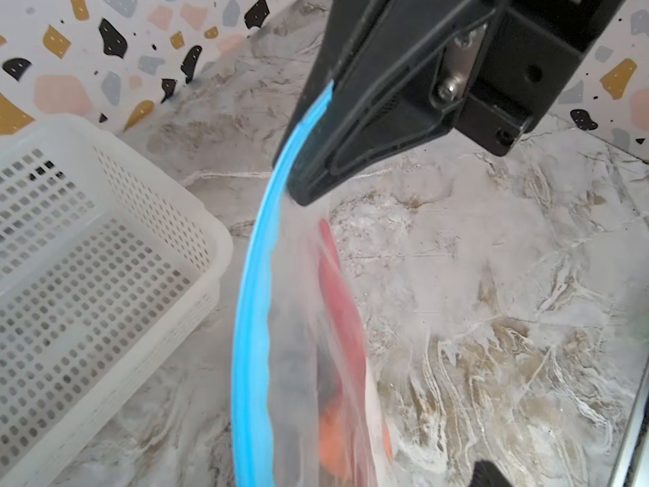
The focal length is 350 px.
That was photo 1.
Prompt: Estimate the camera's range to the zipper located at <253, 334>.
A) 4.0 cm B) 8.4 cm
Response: B

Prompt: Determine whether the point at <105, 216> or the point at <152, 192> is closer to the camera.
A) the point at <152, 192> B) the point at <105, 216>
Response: A

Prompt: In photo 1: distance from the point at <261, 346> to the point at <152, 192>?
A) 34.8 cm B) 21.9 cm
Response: A

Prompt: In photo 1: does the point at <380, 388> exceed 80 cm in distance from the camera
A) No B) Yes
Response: A

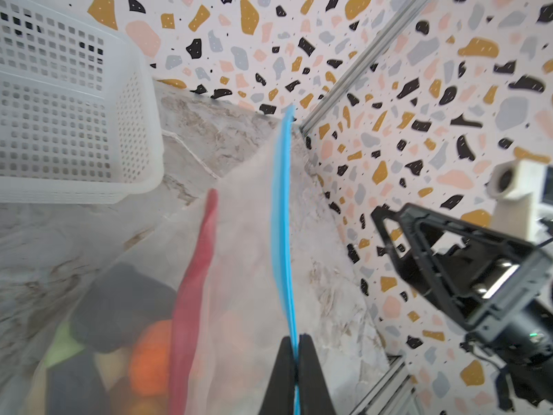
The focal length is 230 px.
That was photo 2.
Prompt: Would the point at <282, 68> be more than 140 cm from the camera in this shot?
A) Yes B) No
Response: B

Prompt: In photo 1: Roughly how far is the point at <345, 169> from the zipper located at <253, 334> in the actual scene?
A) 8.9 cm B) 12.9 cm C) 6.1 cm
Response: C

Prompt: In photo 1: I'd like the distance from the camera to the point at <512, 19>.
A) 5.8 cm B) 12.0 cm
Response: B

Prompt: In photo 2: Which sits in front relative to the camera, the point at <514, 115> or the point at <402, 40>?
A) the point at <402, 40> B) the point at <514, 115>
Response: B

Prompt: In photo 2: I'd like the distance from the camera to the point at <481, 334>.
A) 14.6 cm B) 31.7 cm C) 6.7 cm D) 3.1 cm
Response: A

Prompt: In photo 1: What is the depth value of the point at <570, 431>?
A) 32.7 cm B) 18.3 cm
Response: A

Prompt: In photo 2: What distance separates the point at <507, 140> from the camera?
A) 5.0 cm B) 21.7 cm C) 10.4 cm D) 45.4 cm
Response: D

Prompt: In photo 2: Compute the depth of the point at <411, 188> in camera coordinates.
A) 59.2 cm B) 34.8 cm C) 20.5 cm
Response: A

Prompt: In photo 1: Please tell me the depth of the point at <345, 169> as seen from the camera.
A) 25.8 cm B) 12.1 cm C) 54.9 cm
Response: B

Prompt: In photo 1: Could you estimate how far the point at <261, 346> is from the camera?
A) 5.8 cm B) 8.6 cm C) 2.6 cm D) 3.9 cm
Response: B

